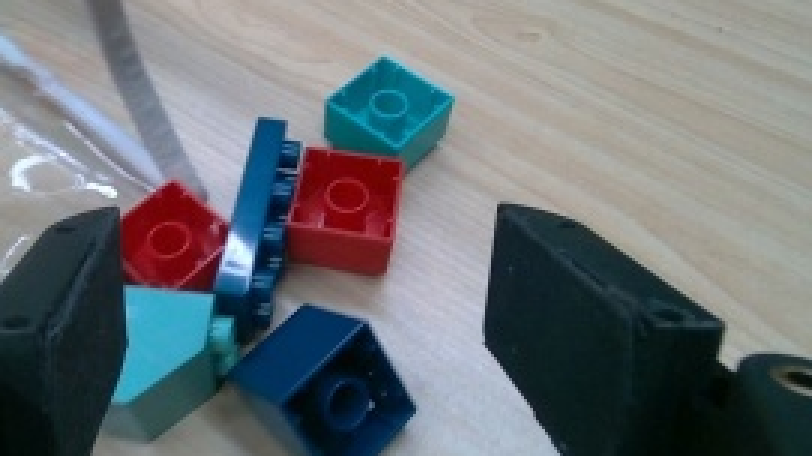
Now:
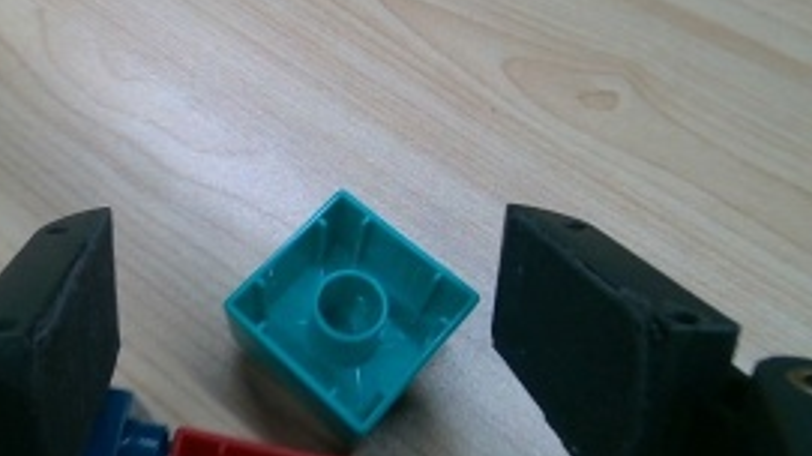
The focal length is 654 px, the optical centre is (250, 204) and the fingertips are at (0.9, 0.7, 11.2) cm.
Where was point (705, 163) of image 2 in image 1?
[589, 67]
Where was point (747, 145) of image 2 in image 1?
[613, 59]
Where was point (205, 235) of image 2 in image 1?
[305, 99]
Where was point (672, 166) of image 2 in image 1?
[570, 68]
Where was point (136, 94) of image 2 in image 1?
[256, 33]
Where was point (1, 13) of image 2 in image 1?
out of view
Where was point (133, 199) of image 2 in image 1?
[262, 83]
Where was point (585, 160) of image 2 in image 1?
[520, 65]
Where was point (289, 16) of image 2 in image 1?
out of view
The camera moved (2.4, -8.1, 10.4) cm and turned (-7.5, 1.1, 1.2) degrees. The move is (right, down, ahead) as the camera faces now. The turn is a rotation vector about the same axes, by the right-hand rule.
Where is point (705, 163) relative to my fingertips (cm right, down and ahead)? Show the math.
Match in image 1: (589, 67)
Lens distortion: small
With the camera's turn undone = (589, 67) rotated by (7.5, -1.1, -1.2) degrees = (582, -31)
Parallax in y = -31 - 163 = -194 px
Pixels from centre = -31 - 204 = -235 px
Depth = (focal length * move down - pixels from centre * move ahead) / parallax = (654 * (-8.1) - (-235) * 10.4) / (-194) = (-5297.4 - (-2444)) / (-194) = -2853.4 / (-194) = 14.7 cm
Right of the camera ~ 10.4 cm
Down from the camera ~ -0.9 cm
From the fingertips = (right, down, depth) - fingertips = (10.4, -0.9, 14.7) - (0.9, 0.7, 11.2) = (9.5, -1.6, 3.5) cm
Between the fingers? no
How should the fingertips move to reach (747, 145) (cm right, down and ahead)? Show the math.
Match in image 1: (613, 59)
Lens distortion: small
With the camera's turn undone = (613, 59) rotated by (7.5, -1.1, -1.2) degrees = (607, -40)
Parallax in y = -40 - 145 = -185 px
Pixels from centre = -40 - 204 = -244 px
Depth = (focal length * move down - pixels from centre * move ahead) / parallax = (654 * (-8.1) - (-244) * 10.4) / (-185) = (-5297.4 - (-2537.6)) / (-185) = -2759.8 / (-185) = 14.9 cm
Right of the camera ~ 11.5 cm
Down from the camera ~ -1.4 cm
From the fingertips = (right, down, depth) - fingertips = (11.5, -1.4, 14.9) - (0.9, 0.7, 11.2) = (10.6, -2.1, 3.7) cm
Between the fingers? no
